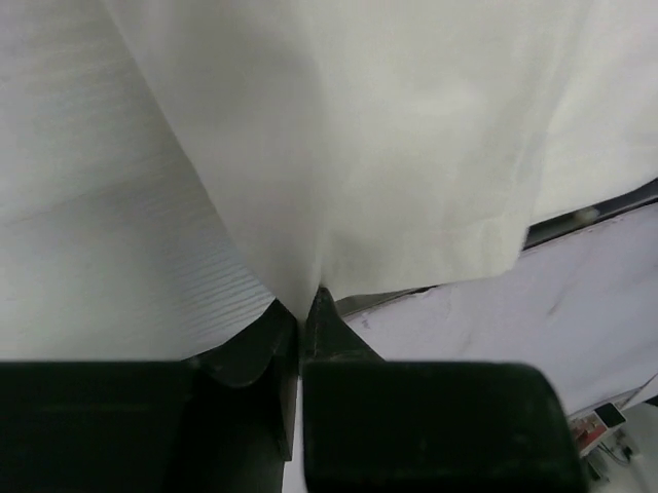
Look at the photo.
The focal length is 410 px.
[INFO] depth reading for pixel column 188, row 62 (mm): 86
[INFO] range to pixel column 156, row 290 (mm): 133
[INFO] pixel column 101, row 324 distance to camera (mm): 135
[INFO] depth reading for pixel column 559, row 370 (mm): 380
